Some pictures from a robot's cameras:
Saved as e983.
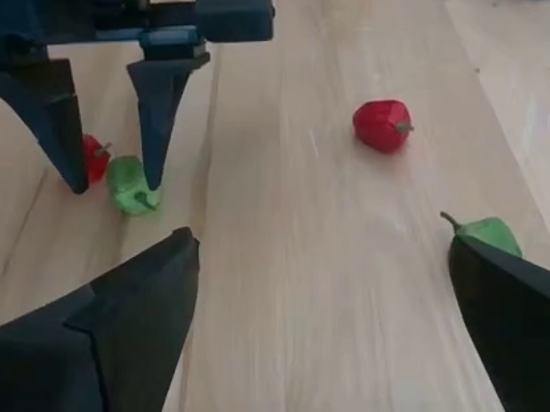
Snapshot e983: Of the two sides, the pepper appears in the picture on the right.
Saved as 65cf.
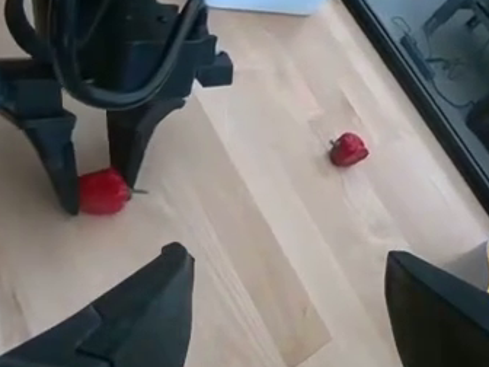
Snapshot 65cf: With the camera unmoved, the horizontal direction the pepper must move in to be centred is right.
